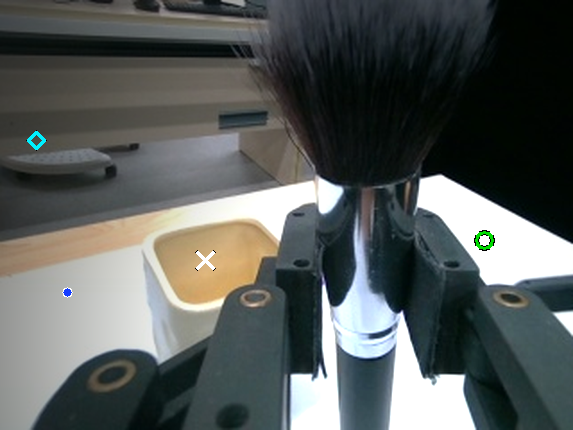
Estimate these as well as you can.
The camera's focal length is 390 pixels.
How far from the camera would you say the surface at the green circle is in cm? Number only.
47.9
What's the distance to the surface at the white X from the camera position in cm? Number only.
28.0
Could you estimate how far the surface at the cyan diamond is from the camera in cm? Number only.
127.2
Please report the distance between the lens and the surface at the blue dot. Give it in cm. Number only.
35.7
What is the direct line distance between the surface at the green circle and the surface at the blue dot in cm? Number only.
46.4
